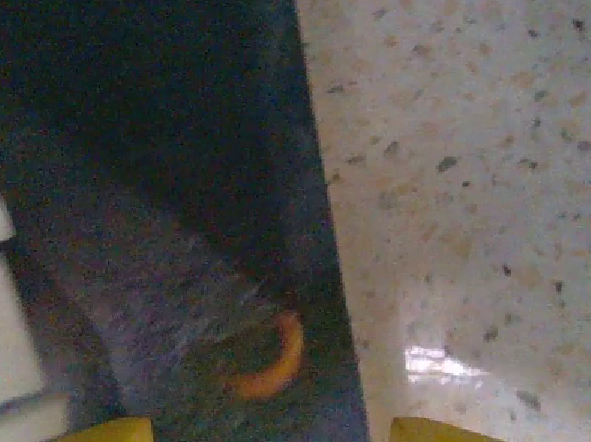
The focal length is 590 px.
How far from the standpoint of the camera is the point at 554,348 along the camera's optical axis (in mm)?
98

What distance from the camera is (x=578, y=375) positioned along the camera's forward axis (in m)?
0.097

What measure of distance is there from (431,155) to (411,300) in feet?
0.087

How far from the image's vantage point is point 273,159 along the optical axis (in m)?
0.096

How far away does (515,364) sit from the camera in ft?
0.332

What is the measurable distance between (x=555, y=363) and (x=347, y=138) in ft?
0.167

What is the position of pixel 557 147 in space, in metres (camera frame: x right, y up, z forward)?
(0.039, 0.011, 0.089)

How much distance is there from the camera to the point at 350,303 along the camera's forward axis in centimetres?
11.2

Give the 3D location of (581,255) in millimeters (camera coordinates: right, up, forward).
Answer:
(44, -5, 92)

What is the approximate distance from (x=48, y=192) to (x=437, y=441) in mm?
73

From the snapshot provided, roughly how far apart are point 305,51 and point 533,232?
1.88 inches

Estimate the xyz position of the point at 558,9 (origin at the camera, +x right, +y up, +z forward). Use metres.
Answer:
(0.037, 0.030, 0.084)

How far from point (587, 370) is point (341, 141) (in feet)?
0.180

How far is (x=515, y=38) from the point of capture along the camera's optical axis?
87 mm

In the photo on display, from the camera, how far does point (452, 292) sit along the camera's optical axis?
10.3 cm

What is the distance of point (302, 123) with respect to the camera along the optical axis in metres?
0.097

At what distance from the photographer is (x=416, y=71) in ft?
0.310

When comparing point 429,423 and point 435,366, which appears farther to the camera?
point 435,366

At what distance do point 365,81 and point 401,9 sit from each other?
0.012 metres

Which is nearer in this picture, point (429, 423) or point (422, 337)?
point (429, 423)
